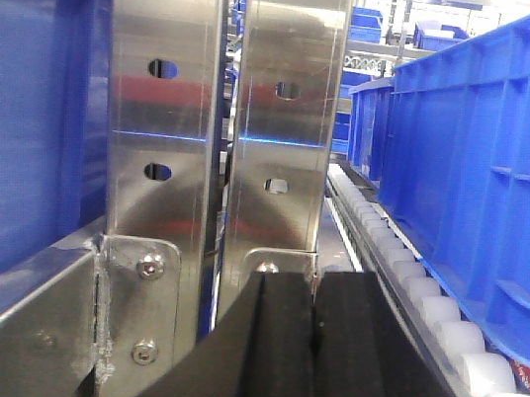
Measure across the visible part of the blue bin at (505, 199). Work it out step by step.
Physical size ≈ 15.6 cm
Edge pixels: (505, 26), (505, 353)
Size in pixels = 353 - 26 = 327 px
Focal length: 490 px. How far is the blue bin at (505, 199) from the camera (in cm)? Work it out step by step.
Distance = focal length * physical size / size in pixels = 490 * 15.6 / 327 = 23.4 cm
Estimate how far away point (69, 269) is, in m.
0.222
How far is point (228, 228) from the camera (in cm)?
24.5
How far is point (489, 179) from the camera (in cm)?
24.9
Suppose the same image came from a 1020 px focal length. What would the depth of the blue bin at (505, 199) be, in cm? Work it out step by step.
Distance = focal length * physical size / size in pixels = 1020 * 15.6 / 327 = 48.7 cm
